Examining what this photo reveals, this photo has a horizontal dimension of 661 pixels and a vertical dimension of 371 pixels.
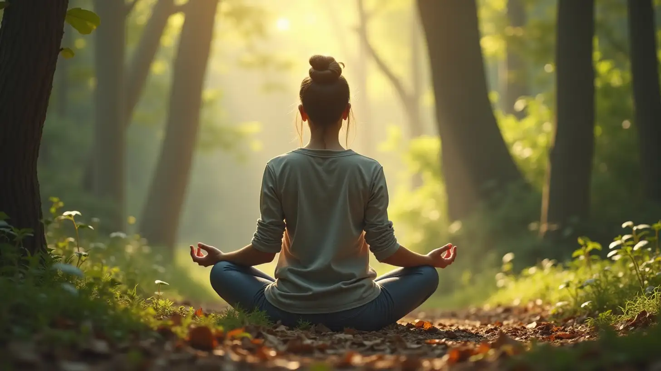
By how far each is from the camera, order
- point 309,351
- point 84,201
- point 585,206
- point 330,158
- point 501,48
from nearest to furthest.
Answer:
point 309,351
point 330,158
point 585,206
point 84,201
point 501,48

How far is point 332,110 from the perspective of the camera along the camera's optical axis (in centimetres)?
416

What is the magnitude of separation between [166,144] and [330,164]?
10.5 metres

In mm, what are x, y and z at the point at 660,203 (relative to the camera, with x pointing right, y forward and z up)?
(4499, 9180, -244)

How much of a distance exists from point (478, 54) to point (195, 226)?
34.9 meters

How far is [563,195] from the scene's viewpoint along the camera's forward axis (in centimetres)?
888

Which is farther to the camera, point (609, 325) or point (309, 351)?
point (609, 325)

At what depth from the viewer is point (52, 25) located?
14.6ft

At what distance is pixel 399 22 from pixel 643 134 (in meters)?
25.0

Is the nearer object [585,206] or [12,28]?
[12,28]

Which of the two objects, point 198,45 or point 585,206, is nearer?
point 585,206

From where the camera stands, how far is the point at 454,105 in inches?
435

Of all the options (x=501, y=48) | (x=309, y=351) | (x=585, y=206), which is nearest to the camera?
(x=309, y=351)

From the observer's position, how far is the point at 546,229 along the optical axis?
9.05 m

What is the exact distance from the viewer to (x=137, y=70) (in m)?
14.4

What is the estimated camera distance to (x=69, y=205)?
13.4 metres

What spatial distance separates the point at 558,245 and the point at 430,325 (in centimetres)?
459

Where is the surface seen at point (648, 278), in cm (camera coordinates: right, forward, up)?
(248, 525, -72)

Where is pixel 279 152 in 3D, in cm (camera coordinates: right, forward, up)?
(-457, 6091, 293)

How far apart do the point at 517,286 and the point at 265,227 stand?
500 cm

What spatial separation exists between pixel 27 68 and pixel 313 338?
101 inches

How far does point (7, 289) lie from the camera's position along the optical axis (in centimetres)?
332

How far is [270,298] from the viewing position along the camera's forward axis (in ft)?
14.1
